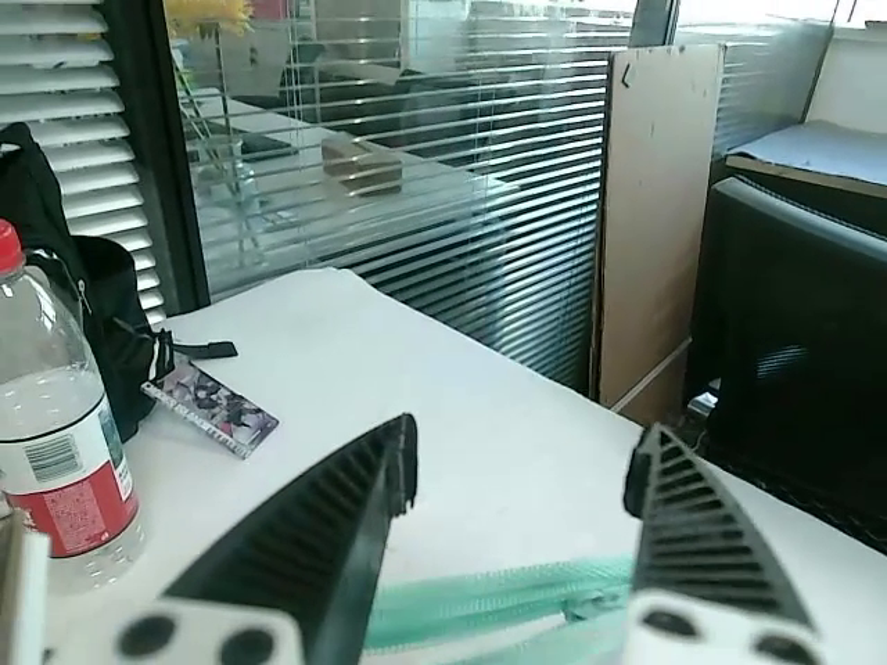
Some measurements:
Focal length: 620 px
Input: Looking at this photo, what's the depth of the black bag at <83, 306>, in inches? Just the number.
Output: 15.8
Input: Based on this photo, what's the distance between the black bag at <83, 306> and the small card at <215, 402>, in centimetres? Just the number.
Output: 12.4
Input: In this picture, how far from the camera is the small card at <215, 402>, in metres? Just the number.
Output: 0.490
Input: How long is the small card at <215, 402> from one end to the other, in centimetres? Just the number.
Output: 9.0
